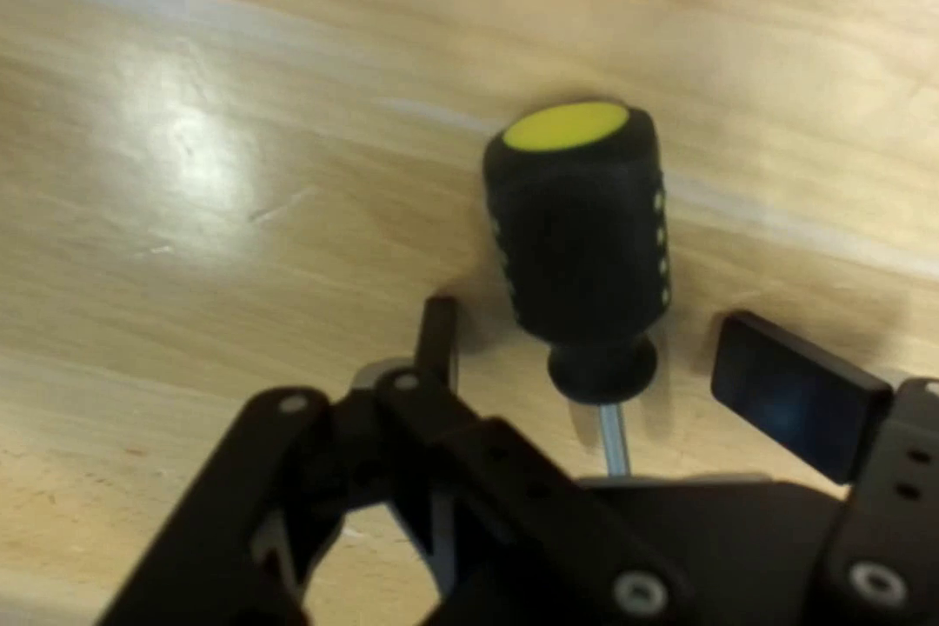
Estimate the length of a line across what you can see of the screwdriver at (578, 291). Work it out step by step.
True size ≈ 3.3 cm
Opposite edges: (512, 300), (668, 279)
Size in pixels = √((668 - 512)² + (300 - 279)²) = 157 px
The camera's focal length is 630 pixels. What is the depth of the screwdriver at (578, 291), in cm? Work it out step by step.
Distance = focal length · true size / size in pixels = 630 · 3.3 / 157 = 13.2 cm
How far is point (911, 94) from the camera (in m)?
0.120
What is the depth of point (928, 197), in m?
0.131
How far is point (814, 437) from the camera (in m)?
0.138
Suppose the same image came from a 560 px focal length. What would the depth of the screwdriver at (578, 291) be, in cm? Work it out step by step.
Distance = focal length · true size / size in pixels = 560 · 3.3 / 157 = 11.8 cm
